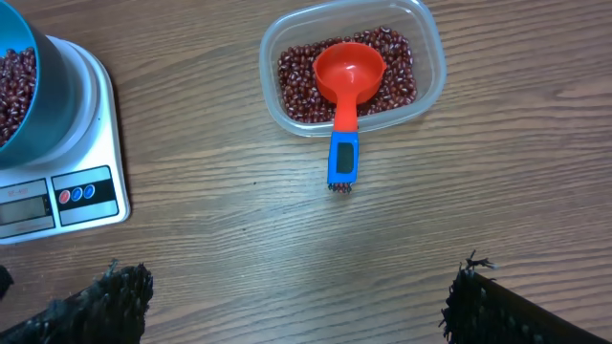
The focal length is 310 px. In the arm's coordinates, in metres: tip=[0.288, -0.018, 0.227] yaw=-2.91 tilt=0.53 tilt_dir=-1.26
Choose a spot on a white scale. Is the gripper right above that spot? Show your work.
White scale: at (62, 192)
Spot straight below the gripper: (315, 226)
Gap right in the image ~ -0.273 m
Gap up in the image ~ 0.035 m
Image right, in the arm's axes = (cos(yaw), sin(yaw)) = (cos(-2.91), sin(-2.91)) = (-0.973, -0.230)
Image up, in the arm's axes = (-sin(yaw), cos(yaw)) = (0.230, -0.973)
Move = gap right * image right + gap up * image up = -0.273 * (-0.973, -0.230) + 0.035 * (0.230, -0.973) = (0.274, 0.029) m
Target = tip + move = (0.288, -0.018) + (0.274, 0.029) = (0.562, 0.011) m
Length of the move = sqrt(0.274**2 + 0.029**2) = 0.276 m
Lined up (within 0.02 m)? 0.276 >= 0.02, so no
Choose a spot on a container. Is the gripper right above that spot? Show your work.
Container: at (337, 18)
Spot straight below the gripper: (315, 226)
Gap right in the image ~ 0.022 m
Gap up in the image ~ 0.197 m
Image right, in the arm's axes = (cos(yaw), sin(yaw)) = (cos(-2.91), sin(-2.91)) = (-0.973, -0.230)
Image up, in the arm's axes = (-sin(yaw), cos(yaw)) = (0.230, -0.973)
Move = gap right * image right + gap up * image up = 0.022 * (-0.973, -0.230) + 0.197 * (0.230, -0.973) = (0.024, -0.197) m
Target = tip + move = (0.288, -0.018) + (0.024, -0.197) = (0.312, -0.215) m
Length of the move = sqrt(0.024**2 + (-0.197)**2) = 0.198 m
Lined up (within 0.02 m)? 0.198 >= 0.02, so no
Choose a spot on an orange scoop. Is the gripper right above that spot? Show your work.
Orange scoop: at (349, 65)
Spot straight below the gripper: (315, 226)
Gap right in the image ~ 0.036 m
Gap up in the image ~ 0.164 m
Image right, in the arm's axes = (cos(yaw), sin(yaw)) = (cos(-2.91), sin(-2.91)) = (-0.973, -0.230)
Image up, in the arm's axes = (-sin(yaw), cos(yaw)) = (0.230, -0.973)
Move = gap right * image right + gap up * image up = 0.036 * (-0.973, -0.230) + 0.164 * (0.230, -0.973) = (0.003, -0.168) m
Target = tip + move = (0.288, -0.018) + (0.003, -0.168) = (0.291, -0.186) m
Length of the move = sqrt(0.003**2 + (-0.168)**2) = 0.168 m
Lined up (within 0.02 m)? 0.168 >= 0.02, so no
